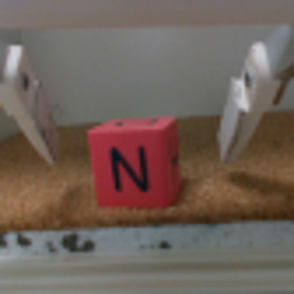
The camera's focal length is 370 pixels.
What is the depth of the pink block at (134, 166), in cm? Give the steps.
Physical span ≈ 3.5 cm
Edge pixels: (132, 122), (137, 206)
Span in the image = √((137 - 132)² + (206 - 122)²) = 84 px
Distance = focal length · physical span / span in the image = 370 · 3.5 / 84 = 15.4 cm
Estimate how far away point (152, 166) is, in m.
0.15
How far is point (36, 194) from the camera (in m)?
0.18
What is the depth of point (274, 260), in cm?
12.7
